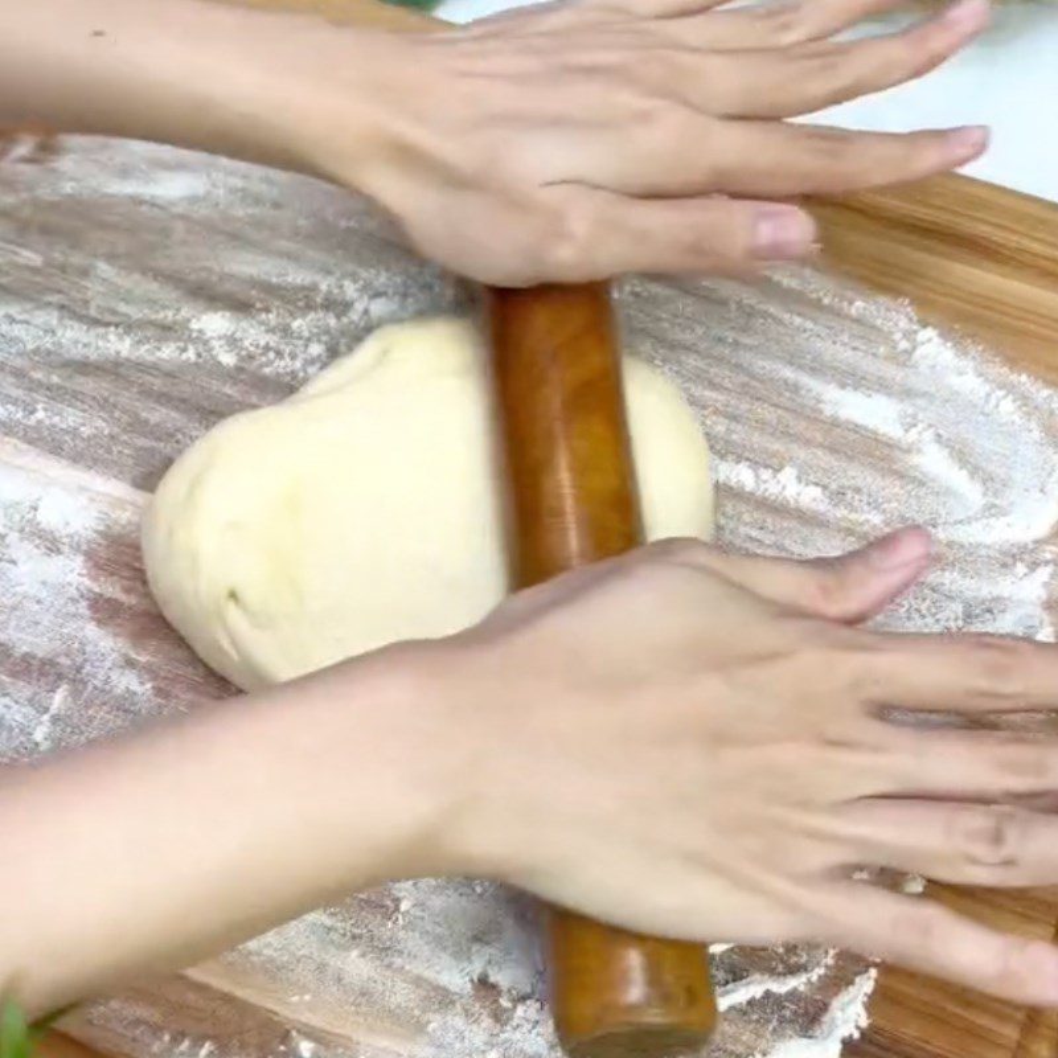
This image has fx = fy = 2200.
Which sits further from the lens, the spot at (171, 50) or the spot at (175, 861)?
The spot at (171, 50) is farther.

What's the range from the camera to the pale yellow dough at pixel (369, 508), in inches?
Looks like 22.2 inches.

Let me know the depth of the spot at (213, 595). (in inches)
It's about 22.0 inches away.

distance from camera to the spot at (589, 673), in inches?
The spot at (589, 673) sits about 19.6 inches away.

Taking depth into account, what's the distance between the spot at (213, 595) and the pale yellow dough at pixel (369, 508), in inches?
My estimate is 1.8 inches.

